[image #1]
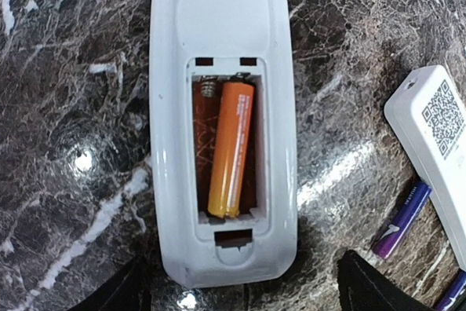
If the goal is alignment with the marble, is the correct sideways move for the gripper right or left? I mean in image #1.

right

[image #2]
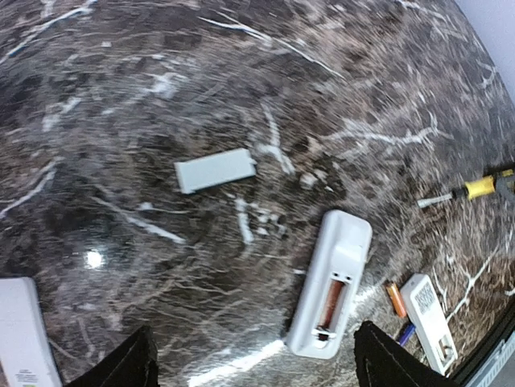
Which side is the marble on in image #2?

right

